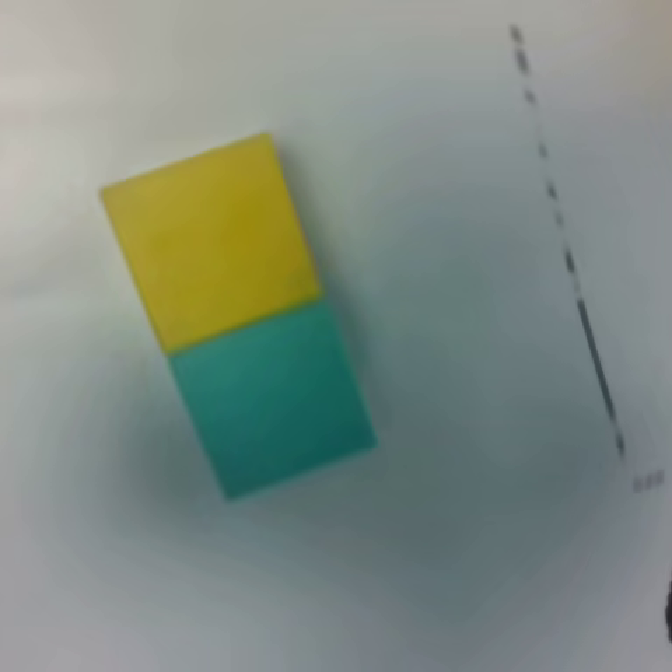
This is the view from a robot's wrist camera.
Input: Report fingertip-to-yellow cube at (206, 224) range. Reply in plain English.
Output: 116 millimetres in a straight line.
